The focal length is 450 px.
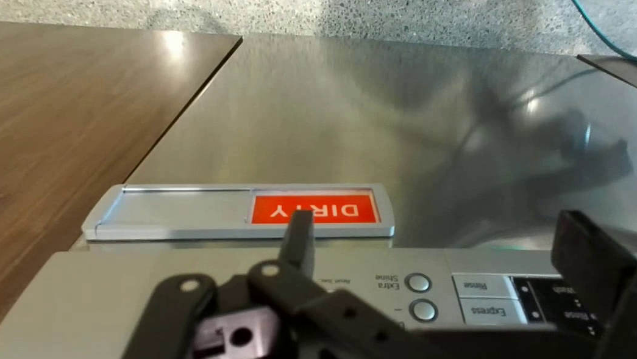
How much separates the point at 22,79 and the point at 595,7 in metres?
0.945

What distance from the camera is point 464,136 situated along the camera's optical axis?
41.6 cm

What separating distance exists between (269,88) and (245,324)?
0.437 meters

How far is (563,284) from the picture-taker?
217 millimetres

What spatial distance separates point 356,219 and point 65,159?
0.251 metres

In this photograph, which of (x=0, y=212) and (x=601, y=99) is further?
(x=601, y=99)

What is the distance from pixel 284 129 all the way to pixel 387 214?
174 mm

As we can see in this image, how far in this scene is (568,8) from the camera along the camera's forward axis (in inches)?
32.85

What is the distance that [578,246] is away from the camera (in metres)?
0.139

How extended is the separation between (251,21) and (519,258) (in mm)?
757

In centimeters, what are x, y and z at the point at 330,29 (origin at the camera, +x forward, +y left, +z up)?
(86.7, -2.3, 29.0)

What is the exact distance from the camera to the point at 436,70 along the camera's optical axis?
638 mm

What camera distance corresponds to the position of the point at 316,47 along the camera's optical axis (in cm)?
73.3

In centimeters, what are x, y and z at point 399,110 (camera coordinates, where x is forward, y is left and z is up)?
(47.5, -8.7, 7.4)

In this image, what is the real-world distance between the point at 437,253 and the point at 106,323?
16.1 cm

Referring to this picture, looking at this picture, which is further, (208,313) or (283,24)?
(283,24)

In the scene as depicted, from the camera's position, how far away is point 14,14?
86.6cm

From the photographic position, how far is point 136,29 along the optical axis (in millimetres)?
788

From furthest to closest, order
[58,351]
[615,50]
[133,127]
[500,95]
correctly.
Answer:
1. [615,50]
2. [500,95]
3. [133,127]
4. [58,351]

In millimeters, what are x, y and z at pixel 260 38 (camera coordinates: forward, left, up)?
(758, 96, 235)

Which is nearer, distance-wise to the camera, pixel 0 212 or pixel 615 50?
pixel 0 212

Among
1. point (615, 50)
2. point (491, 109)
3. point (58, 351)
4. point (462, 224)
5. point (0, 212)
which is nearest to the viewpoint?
point (58, 351)

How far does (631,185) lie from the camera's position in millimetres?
341
